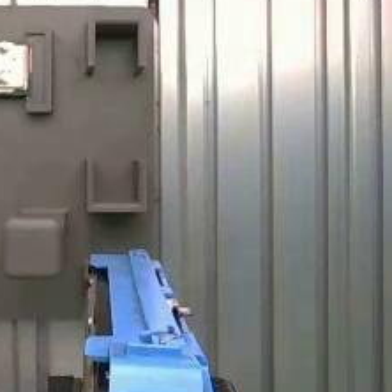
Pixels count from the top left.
Query: Could you check if the point at x=140, y=76 is closer to the camera than 900 millimetres? Yes or no?
Result: yes
Query: Judging by depth only, is the point at x=177, y=286 nearer to the viewer than the disk at x=147, y=357? Yes or no?
Result: no
Query: Based on this photo, what's the distance between the point at x=140, y=76 and the disk at x=147, y=357? A rough figure will do.
Result: ~367 millimetres
Query: How much distance separates the camera from the grey fixture plate at x=6, y=168? A rough figure will do.
Result: ~469 millimetres
Query: What is the true 3D distance from the grey fixture plate at x=6, y=168 to the point at x=127, y=350? A rough figure will do.
Result: ~354 millimetres
